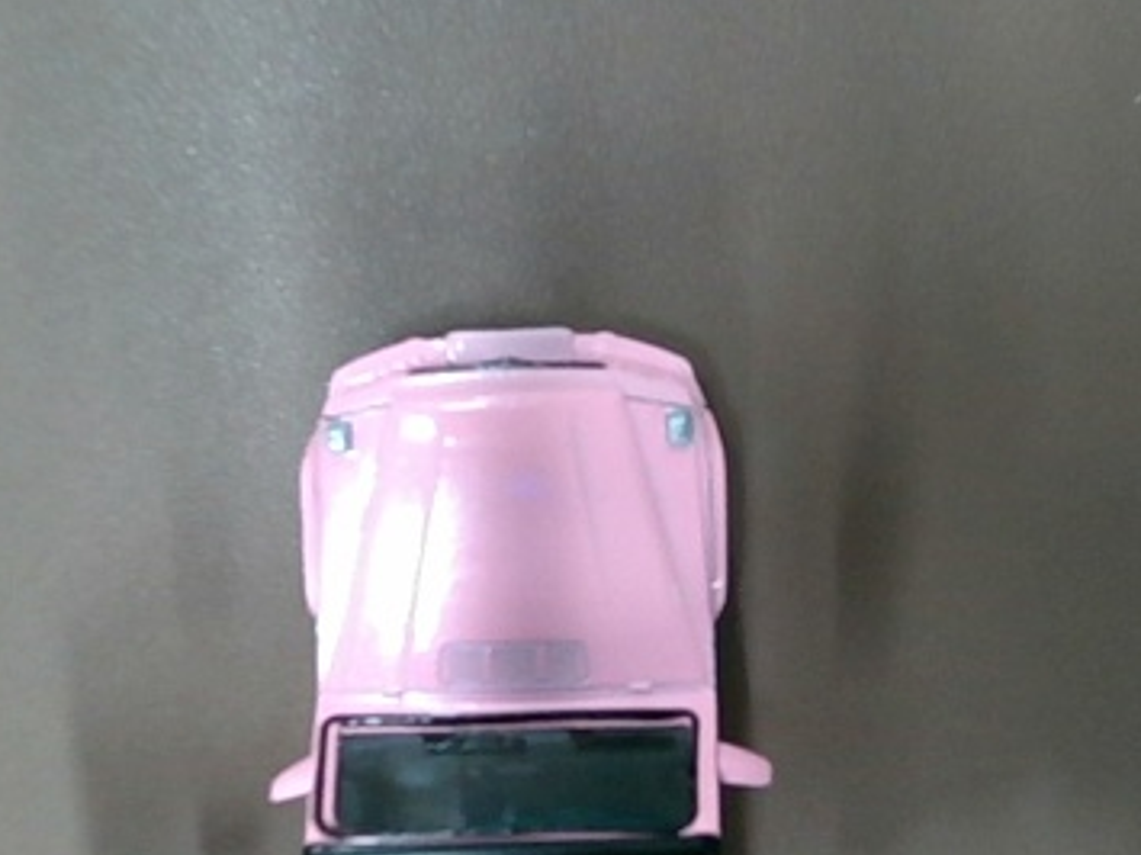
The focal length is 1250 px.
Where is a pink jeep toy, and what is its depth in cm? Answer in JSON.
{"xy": [522, 740], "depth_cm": 13.1}
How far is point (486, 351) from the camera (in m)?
0.142
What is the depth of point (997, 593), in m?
0.163
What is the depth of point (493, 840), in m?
0.127
